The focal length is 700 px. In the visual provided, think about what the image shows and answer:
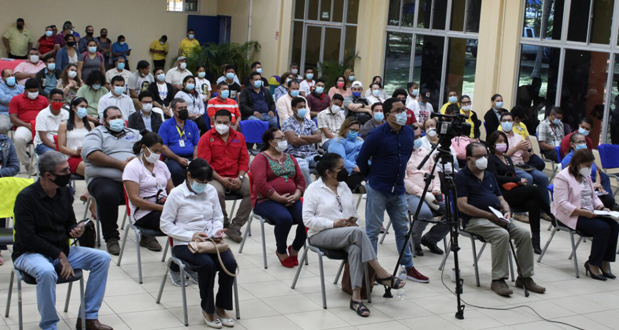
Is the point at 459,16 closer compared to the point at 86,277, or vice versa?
the point at 86,277

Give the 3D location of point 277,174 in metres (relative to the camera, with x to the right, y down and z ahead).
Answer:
(-0.32, 0.10, 7.01)

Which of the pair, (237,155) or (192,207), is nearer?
(192,207)

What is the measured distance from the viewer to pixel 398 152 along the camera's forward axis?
618cm

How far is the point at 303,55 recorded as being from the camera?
19.3 metres

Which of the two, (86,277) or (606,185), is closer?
(86,277)

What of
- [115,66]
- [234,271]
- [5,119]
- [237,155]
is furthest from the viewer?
[115,66]

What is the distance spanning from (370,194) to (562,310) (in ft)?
6.39

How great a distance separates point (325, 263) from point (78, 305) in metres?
2.47

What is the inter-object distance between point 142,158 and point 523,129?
608cm

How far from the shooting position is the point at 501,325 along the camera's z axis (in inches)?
223

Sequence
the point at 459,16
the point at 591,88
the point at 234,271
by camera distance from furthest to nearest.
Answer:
the point at 459,16, the point at 591,88, the point at 234,271

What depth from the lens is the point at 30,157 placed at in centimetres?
934

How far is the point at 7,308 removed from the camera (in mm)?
5148

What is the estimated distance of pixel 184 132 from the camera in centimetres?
825

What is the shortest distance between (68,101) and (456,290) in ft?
24.7

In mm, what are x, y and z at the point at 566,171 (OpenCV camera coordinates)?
(2642, 72, 7203)

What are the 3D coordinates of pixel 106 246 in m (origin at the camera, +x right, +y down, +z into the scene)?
(-2.03, 0.82, 6.98)

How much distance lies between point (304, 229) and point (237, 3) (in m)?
14.4

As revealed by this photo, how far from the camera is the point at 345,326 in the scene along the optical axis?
5.41 metres

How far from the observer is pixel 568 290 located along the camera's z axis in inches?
263

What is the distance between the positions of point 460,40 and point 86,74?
7.87 metres

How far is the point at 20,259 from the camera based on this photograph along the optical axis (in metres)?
4.75
